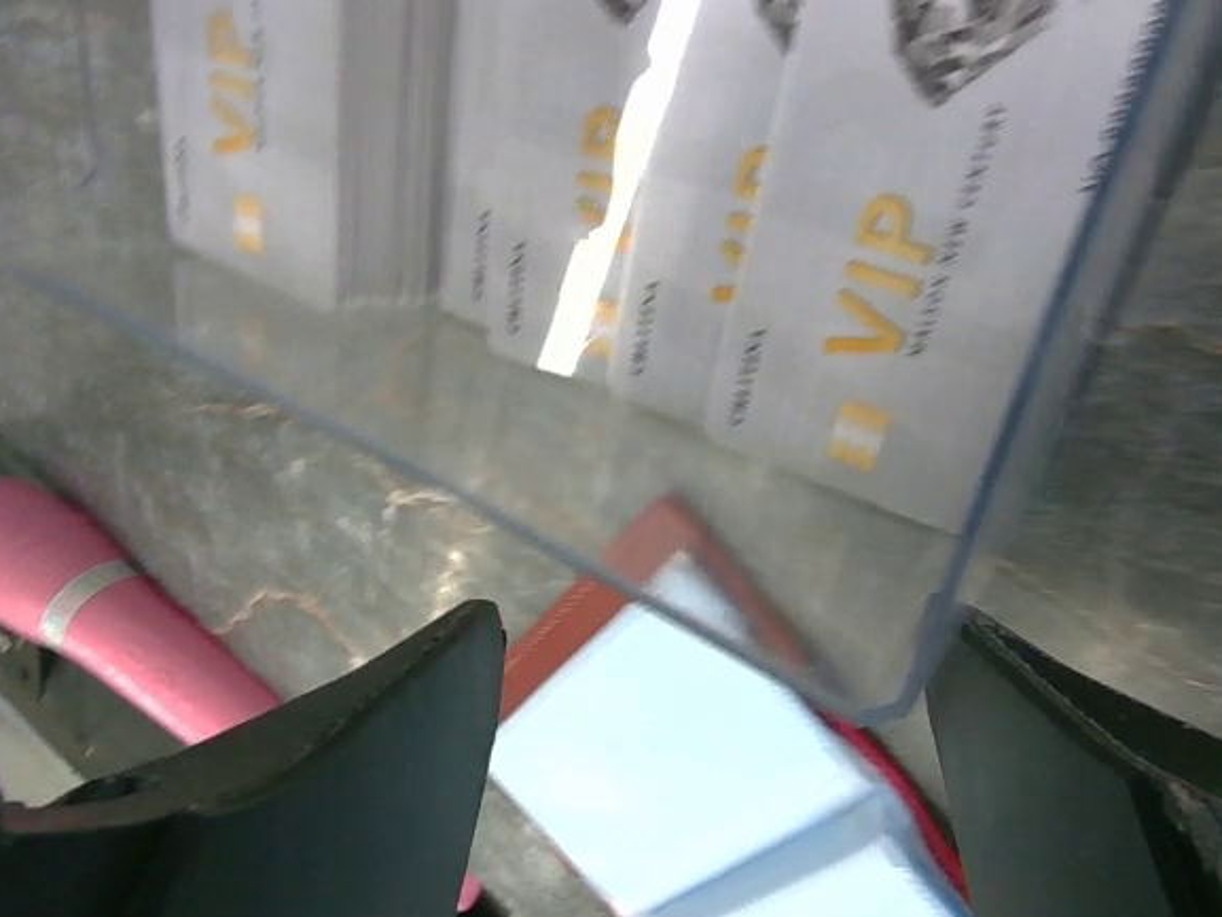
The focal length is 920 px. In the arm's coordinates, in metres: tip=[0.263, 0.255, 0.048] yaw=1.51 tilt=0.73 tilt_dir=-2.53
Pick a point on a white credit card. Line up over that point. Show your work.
White credit card: at (958, 100)
Where the gripper would land: (812, 539)
Gap right in the image: about 0.026 m
Gap up in the image: about 0.079 m
Image right, in the arm's axes = (cos(yaw), sin(yaw)) = (cos(1.51), sin(1.51)) = (0.061, 0.998)
Image up, in the arm's axes = (-sin(yaw), cos(yaw)) = (-0.998, 0.061)
Move = gap right * image right + gap up * image up = 0.026 * (0.061, 0.998) + 0.079 * (-0.998, 0.061) = (-0.077, 0.031) m
Target = tip + move = (0.263, 0.255) + (-0.077, 0.031) = (0.186, 0.286) m
Distance to move = sqrt((-0.077)^2 + 0.031^2) = 0.083 m
Lined up before the move (within 0.02 m)? 0.083 >= 0.02, so no
